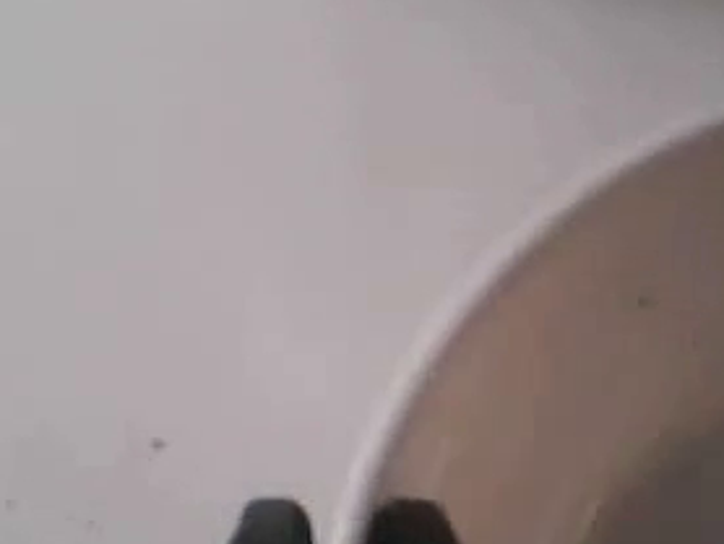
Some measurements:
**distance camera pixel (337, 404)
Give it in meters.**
0.162

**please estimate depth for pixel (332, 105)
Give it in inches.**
6.4

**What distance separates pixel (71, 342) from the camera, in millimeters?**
158

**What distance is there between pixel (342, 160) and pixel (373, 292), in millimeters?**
17

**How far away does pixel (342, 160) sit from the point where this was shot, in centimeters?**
16.3

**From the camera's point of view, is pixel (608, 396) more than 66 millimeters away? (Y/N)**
Y.

